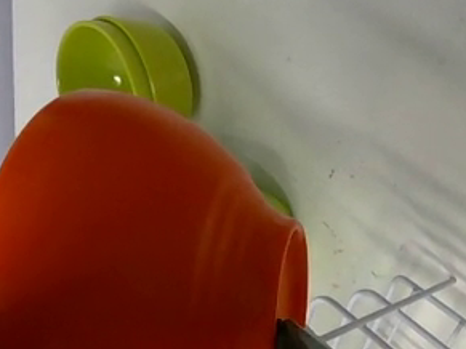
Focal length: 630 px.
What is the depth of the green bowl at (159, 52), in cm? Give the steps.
True span ~ 7.6 cm
Edge pixels: (128, 20), (192, 108)
Apparent span = sqrt((192 - 128)**2 + (108 - 20)**2) = 109 px
Distance from the camera = focal length * true span / apparent span = 630 * 7.6 / 109 = 43.9 cm
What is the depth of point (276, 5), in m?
0.376
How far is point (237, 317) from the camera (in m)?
0.131
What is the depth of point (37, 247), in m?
0.123
